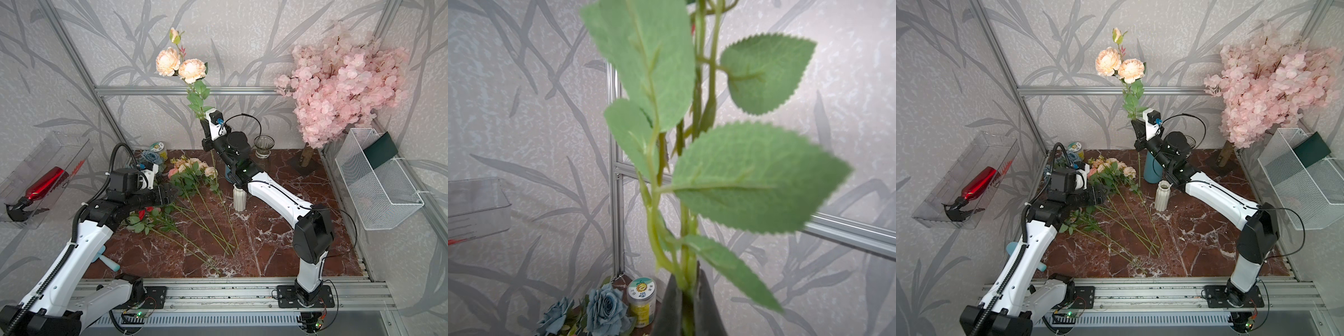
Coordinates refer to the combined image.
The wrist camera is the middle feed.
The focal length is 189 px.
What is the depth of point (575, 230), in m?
0.612
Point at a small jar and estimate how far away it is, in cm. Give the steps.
Location: (641, 300)
Edge pixels: (629, 302), (655, 302)
Apparent size = 655 - 629 = 26 px
True size ≈ 7.2 cm
Depth = focal length × true size / apparent size = 189 × 7.2 / 26 = 52.3 cm
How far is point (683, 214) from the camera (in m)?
0.079
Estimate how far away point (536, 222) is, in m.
0.527
